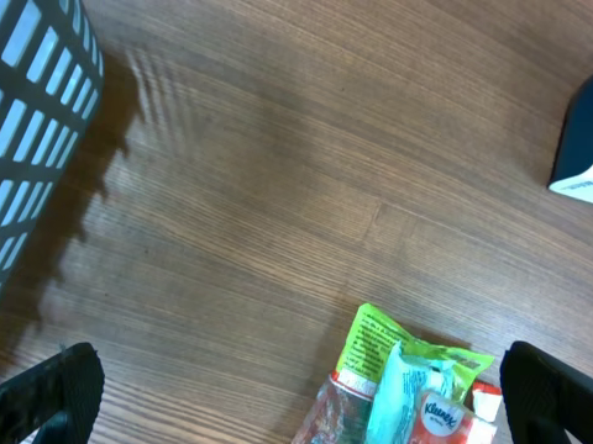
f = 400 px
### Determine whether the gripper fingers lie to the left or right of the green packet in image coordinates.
Left.

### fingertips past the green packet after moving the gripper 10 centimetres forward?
Nope.

